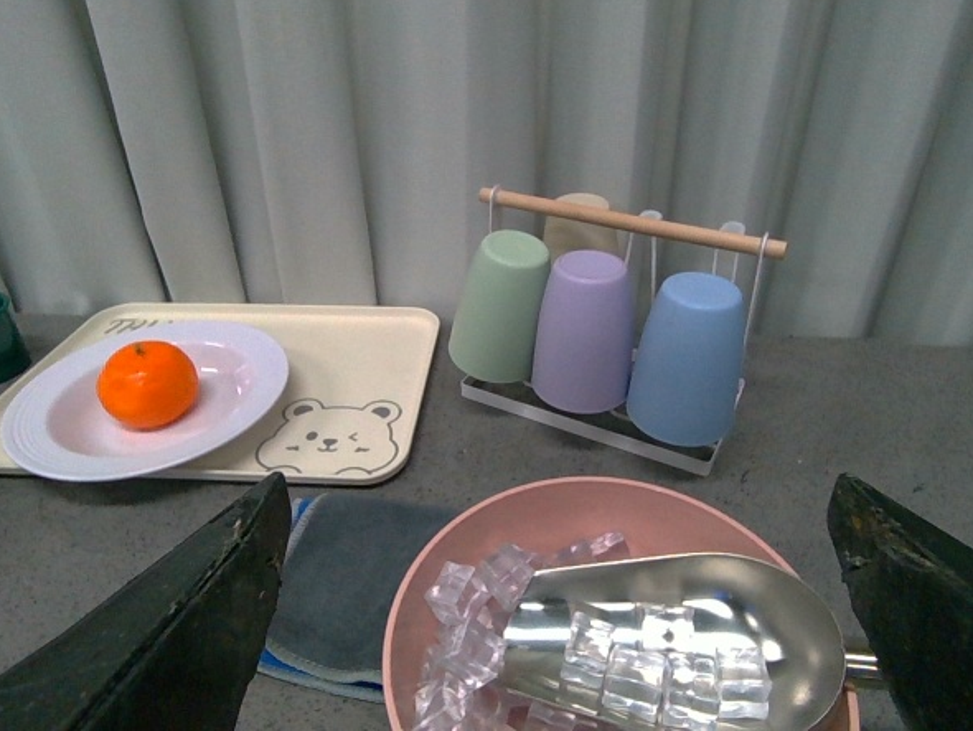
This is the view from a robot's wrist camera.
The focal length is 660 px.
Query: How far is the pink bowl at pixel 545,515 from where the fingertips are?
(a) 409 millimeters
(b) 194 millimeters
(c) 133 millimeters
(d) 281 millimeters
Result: (d) 281 millimeters
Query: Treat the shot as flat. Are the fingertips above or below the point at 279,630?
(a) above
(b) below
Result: (a) above
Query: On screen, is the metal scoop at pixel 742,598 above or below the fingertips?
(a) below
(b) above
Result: (a) below
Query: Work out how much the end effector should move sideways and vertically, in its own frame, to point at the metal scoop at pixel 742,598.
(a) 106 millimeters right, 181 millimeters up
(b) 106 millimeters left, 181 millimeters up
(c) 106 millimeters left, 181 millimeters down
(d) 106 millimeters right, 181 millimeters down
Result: (d) 106 millimeters right, 181 millimeters down
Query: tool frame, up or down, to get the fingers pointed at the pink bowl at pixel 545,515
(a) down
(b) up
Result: (a) down
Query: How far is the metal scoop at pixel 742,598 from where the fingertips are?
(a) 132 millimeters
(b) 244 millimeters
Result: (b) 244 millimeters
